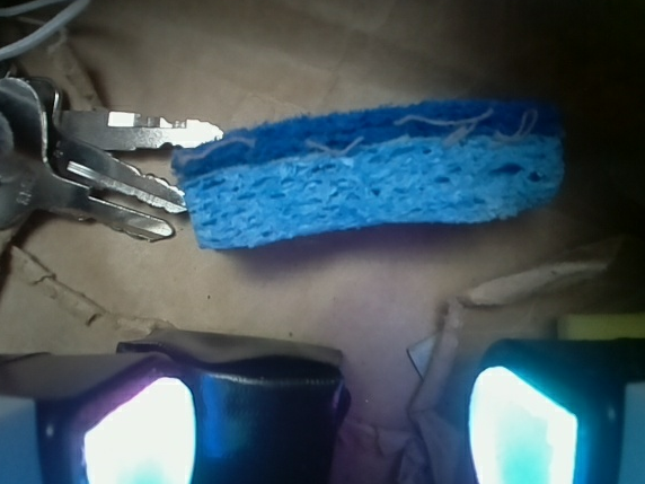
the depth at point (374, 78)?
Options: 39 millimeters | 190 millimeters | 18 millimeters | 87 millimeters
87 millimeters
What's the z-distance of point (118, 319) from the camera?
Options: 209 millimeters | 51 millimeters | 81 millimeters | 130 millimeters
81 millimeters
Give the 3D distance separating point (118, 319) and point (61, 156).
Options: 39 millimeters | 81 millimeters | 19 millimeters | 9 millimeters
39 millimeters
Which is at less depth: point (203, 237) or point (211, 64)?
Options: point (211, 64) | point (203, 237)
point (203, 237)
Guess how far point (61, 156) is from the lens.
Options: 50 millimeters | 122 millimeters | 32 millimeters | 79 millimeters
79 millimeters
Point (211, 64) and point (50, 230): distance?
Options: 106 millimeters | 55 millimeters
55 millimeters
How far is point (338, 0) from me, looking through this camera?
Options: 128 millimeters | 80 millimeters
80 millimeters
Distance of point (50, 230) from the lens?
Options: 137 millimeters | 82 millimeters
82 millimeters
